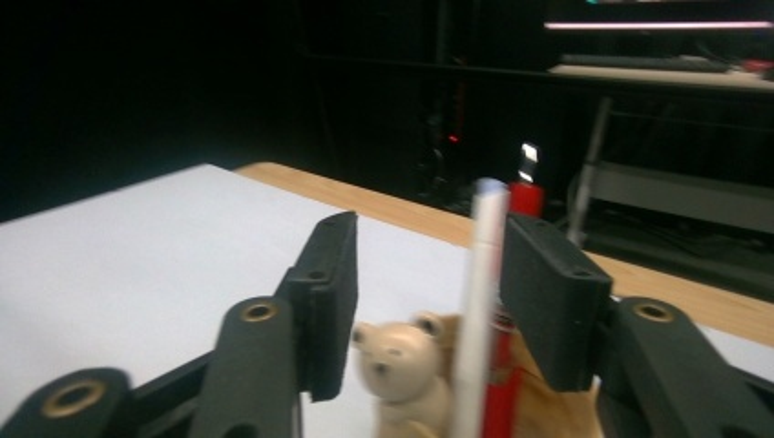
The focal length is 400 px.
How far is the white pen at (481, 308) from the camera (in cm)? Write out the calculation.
Actual span ~ 1.2 cm
Edge pixels: (465, 307), (495, 310)
Apparent span = sqrt((495 - 465)**2 + (310 - 307)**2) = 30 px
Depth = focal length * actual span / apparent span = 400 * 1.2 / 30 = 16.0 cm
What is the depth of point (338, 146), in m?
1.54
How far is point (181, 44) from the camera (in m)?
1.12
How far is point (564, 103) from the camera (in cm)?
155.9
